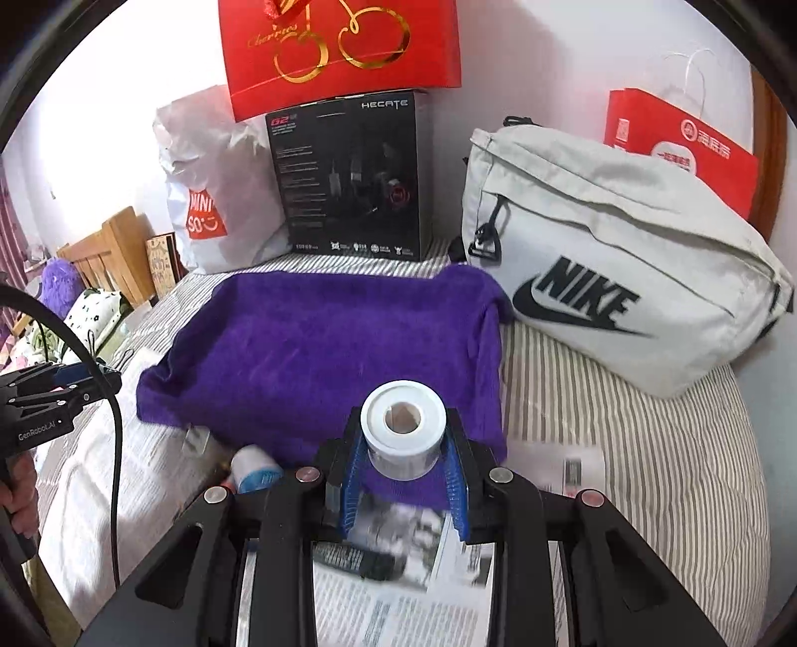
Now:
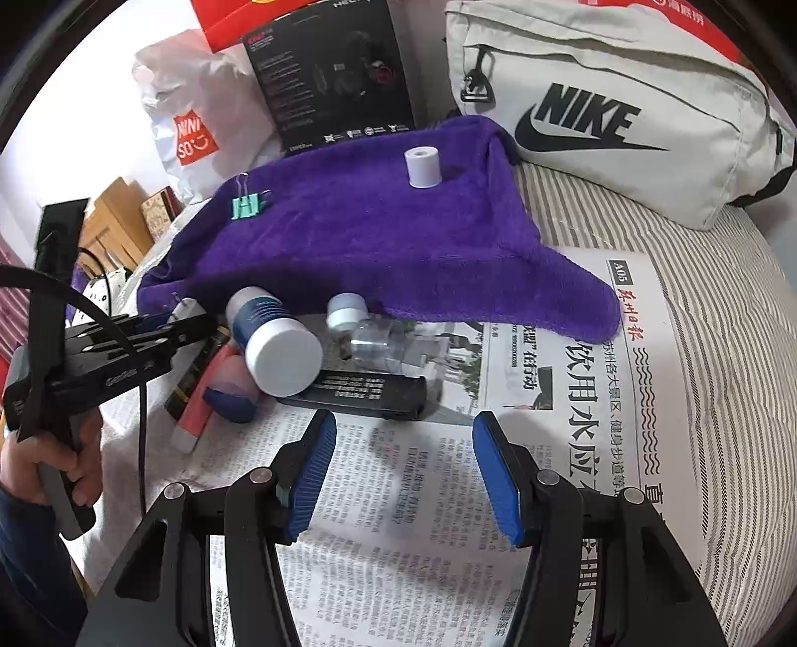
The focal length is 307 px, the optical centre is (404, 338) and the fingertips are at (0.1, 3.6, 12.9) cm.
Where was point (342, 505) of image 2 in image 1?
[325, 630]
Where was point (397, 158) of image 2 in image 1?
[395, 302]
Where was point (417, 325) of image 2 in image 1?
[392, 506]
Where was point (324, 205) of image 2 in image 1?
[321, 343]
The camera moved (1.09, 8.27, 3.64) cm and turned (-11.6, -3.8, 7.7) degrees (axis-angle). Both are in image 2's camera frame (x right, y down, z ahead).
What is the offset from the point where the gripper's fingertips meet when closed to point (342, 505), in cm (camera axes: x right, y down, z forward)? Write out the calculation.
Match in image 1: (325, 630)
Lens distortion: too large to triangulate
Depth by eye ≈ 12.1 cm
Right of the camera ≈ -2.8 cm
Down from the camera ≈ 7.5 cm
From the fingertips = (right, down, depth) − fingertips = (-2.8, 7.5, 12.1) − (0.1, 3.6, 12.9) = (-2.9, 3.9, -0.8) cm
Is that point where the fingertips would close? no
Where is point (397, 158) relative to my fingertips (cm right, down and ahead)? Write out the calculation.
Match in image 1: (395, 302)
Lens distortion: too large to triangulate
Depth by eye ≈ 27.7 cm
Right of the camera ≈ -0.8 cm
Down from the camera ≈ -18.6 cm
From the fingertips = (right, down, depth) − fingertips = (-0.8, -18.6, 27.7) − (0.1, 3.6, 12.9) = (-0.9, -22.2, 14.8) cm
Is that point where the fingertips would close? no
